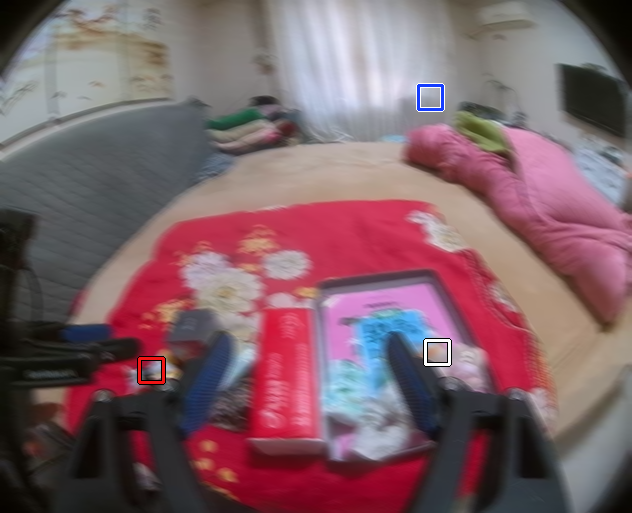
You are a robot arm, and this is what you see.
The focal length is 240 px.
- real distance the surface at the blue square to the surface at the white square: 315.7 cm
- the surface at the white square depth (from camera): 22.6 cm
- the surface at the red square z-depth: 31.5 cm
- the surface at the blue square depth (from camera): 212.4 cm
